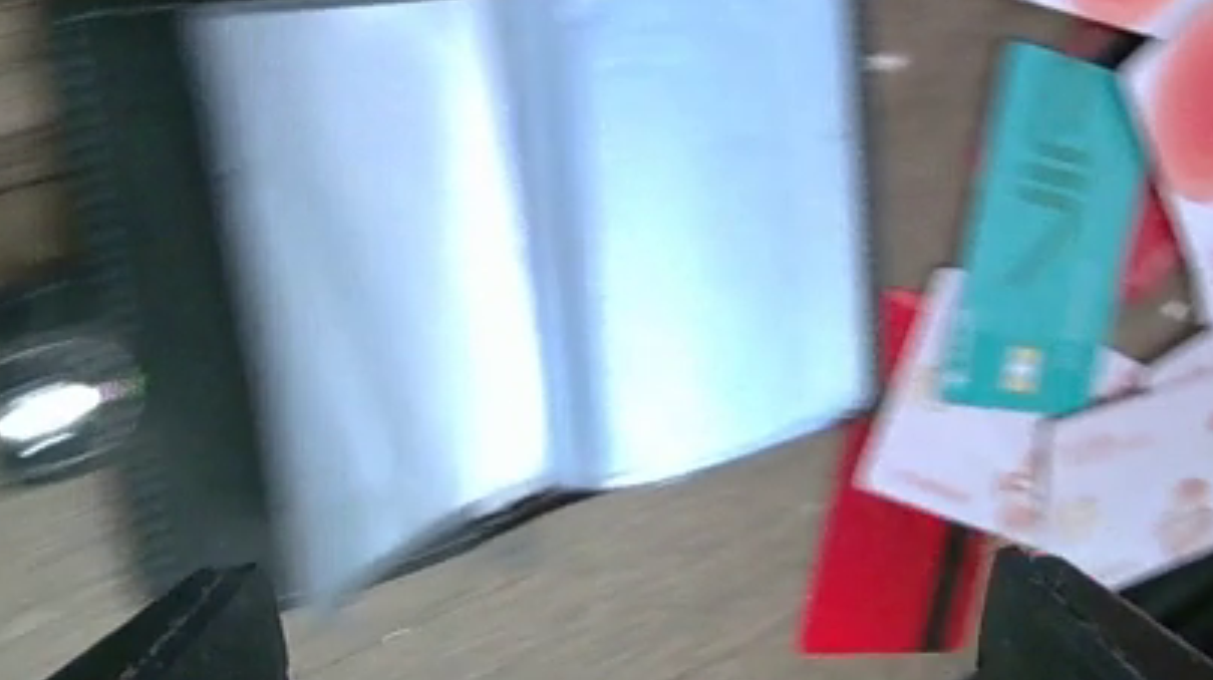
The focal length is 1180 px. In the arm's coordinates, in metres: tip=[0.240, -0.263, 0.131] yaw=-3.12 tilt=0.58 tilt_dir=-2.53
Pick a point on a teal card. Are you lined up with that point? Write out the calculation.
Teal card: pixel (1057, 188)
Where the gripper would land: (306, 343)
Offset right in the picture ≈ 0.181 m
Offset up in the picture ≈ 0.014 m
Picture right, in the arm's axes = (cos(yaw), sin(yaw)) = (cos(-3.12), sin(-3.12)) = (-1.000, -0.022)
Picture up, in the arm's axes = (-sin(yaw), cos(yaw)) = (0.022, -1.000)
Move = offset right × picture right + offset up × picture up = 0.181 × (-1.000, -0.022) + 0.014 × (0.022, -1.000) = (-0.181, -0.018) m
Target = tip + move = (0.240, -0.263) + (-0.181, -0.018) = (0.059, -0.281) m
Length of the move = √((-0.181)² + (-0.018)²) = 0.182 m
Lined up (within 0.02 m)? 0.182 ≥ 0.02, so no
